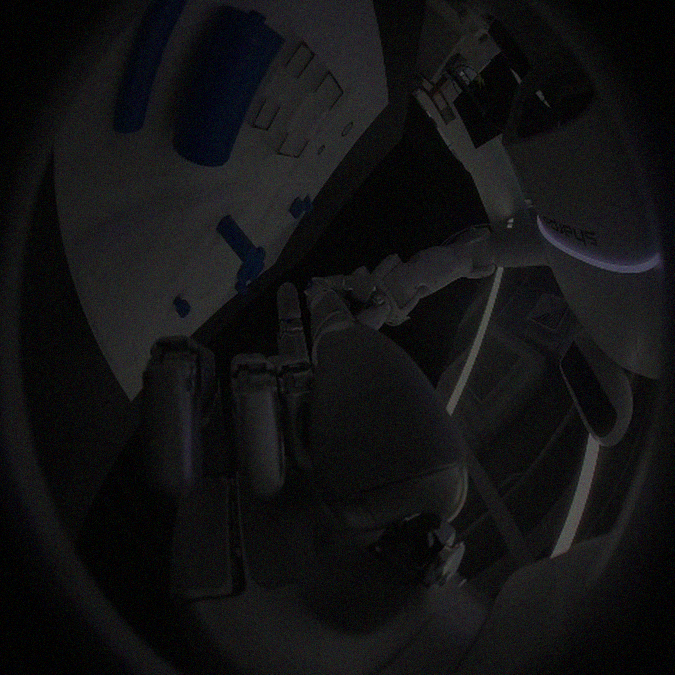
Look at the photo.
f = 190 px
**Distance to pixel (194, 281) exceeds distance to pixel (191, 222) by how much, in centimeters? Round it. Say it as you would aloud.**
six centimetres

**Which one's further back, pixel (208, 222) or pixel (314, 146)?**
pixel (314, 146)

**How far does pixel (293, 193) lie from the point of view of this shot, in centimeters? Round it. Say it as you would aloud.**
twenty-six centimetres

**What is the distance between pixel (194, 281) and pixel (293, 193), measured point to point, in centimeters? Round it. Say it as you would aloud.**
eighteen centimetres

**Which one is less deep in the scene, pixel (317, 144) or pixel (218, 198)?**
pixel (218, 198)

